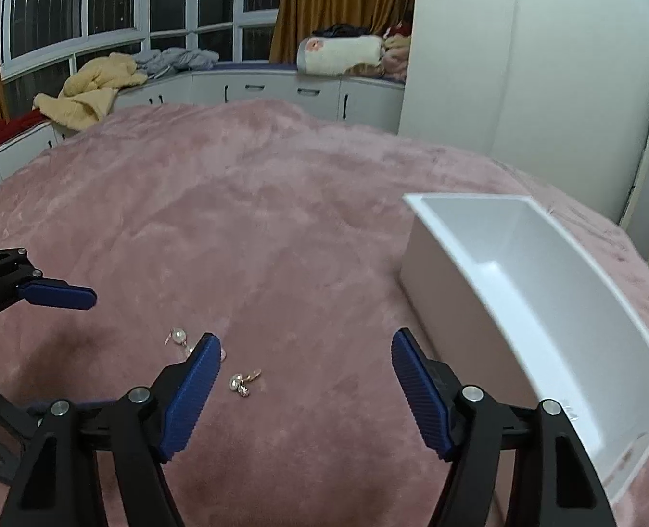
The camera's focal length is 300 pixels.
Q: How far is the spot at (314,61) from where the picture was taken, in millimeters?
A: 1255 millimeters.
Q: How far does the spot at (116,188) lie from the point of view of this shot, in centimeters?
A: 31.0 centimeters.
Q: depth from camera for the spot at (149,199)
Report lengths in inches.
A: 13.0 inches.
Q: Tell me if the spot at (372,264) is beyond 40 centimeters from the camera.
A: No.
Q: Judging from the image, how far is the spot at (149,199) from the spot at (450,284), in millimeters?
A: 357 millimeters.
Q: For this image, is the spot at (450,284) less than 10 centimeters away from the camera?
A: No.
